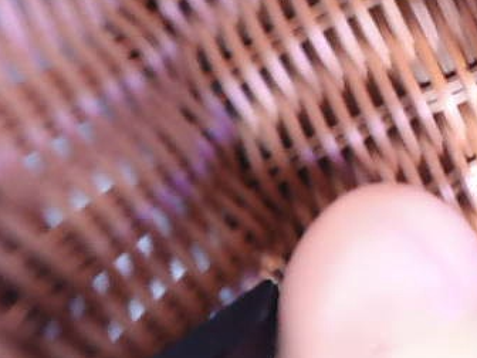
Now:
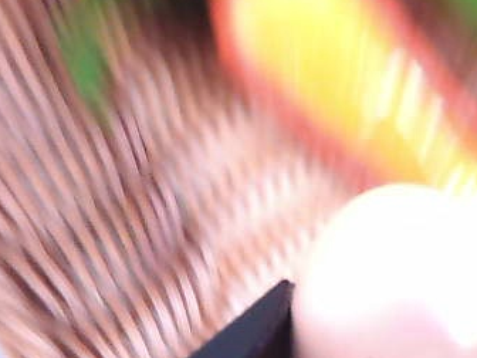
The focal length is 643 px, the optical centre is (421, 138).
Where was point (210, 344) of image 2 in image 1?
on the gripper
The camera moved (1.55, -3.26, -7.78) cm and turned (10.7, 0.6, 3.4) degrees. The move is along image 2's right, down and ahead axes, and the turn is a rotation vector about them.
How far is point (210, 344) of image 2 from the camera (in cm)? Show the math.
Same point in image 1: it moves with the camera, so can't triangulate
Estimated depth ≈ 9.6 cm
